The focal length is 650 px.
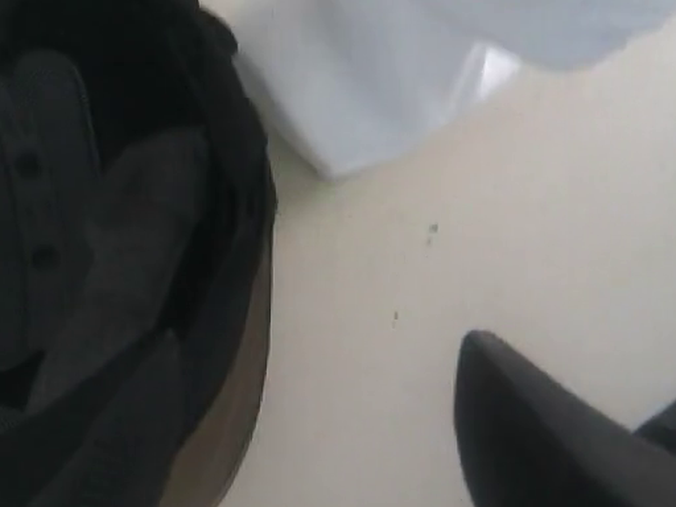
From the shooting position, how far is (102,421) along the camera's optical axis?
0.084m

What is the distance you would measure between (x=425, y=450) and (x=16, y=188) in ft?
0.878

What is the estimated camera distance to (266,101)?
39.1cm

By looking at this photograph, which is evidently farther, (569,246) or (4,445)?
(569,246)

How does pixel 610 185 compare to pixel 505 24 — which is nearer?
pixel 505 24

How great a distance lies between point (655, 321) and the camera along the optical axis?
412mm

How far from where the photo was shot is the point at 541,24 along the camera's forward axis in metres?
0.242

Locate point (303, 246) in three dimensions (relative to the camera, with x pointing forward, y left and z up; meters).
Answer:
(0.392, 0.021, 0.004)

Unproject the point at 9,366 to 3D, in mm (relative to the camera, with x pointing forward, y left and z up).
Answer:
(336, 168, -58)

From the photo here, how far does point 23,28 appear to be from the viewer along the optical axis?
0.339 meters

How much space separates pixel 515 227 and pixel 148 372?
346 millimetres

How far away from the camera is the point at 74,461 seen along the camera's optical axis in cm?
7.4

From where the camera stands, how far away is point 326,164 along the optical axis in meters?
0.397

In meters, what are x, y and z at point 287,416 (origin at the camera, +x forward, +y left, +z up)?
(0.367, 0.028, -0.091)

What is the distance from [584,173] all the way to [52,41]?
1.085 feet

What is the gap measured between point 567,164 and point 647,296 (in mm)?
98

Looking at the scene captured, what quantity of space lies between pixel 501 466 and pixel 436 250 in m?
0.302

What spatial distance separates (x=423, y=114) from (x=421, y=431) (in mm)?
182

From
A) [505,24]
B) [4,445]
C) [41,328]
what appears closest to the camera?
[4,445]

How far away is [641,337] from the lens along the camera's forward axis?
407mm

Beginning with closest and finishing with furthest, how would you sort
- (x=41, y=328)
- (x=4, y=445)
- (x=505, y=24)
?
(x=4, y=445)
(x=505, y=24)
(x=41, y=328)

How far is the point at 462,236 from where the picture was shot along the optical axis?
0.407 metres

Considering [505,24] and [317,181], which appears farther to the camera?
[317,181]
